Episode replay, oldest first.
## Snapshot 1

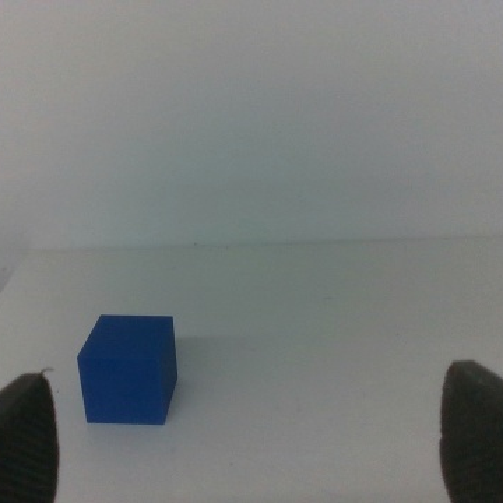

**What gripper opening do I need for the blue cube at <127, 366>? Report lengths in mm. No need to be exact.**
65

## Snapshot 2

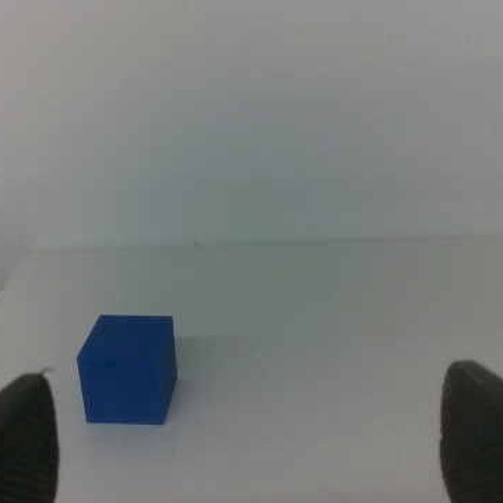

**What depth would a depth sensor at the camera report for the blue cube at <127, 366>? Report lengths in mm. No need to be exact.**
384

